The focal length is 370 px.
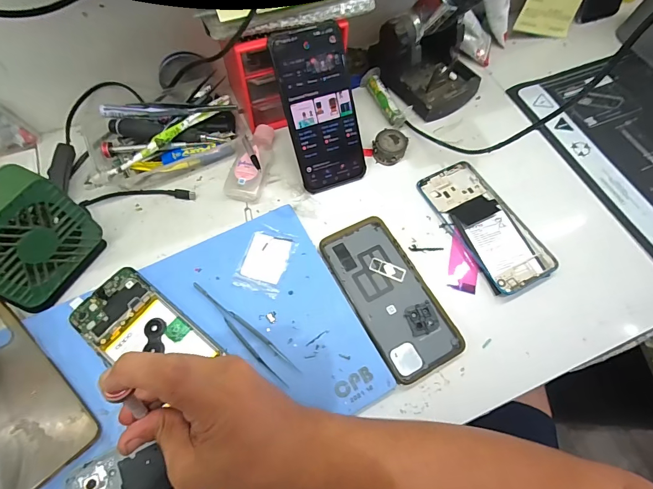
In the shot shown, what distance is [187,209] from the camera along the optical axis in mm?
422

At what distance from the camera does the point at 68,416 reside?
0.311 metres

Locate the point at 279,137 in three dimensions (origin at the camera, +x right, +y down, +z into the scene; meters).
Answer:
(-0.059, -0.132, 0.460)

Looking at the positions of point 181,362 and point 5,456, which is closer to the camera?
point 181,362

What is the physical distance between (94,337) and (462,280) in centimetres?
36.3

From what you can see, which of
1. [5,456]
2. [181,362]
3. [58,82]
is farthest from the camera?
[58,82]

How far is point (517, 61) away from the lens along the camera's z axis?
1.936ft

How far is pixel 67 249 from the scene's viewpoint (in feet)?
1.168

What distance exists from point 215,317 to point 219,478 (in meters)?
0.154

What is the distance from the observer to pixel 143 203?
0.423 m

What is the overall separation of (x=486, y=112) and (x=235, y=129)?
0.334 metres

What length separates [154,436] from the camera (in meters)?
0.252

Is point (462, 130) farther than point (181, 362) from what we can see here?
Yes

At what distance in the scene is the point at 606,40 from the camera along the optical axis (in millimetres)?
591

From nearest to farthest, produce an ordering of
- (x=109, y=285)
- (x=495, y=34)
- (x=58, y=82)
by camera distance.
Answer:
(x=109, y=285) < (x=58, y=82) < (x=495, y=34)

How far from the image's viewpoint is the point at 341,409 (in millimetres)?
326

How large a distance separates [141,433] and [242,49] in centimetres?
34.8

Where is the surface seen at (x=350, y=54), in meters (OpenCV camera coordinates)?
(0.034, -0.276, 0.539)

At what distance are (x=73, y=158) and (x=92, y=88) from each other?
0.087 m

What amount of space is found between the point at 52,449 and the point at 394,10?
0.622 metres

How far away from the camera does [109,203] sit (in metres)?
0.421

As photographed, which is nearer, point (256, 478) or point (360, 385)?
point (256, 478)

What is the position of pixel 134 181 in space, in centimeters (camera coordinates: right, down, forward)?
(-22.0, -7.3, 42.6)
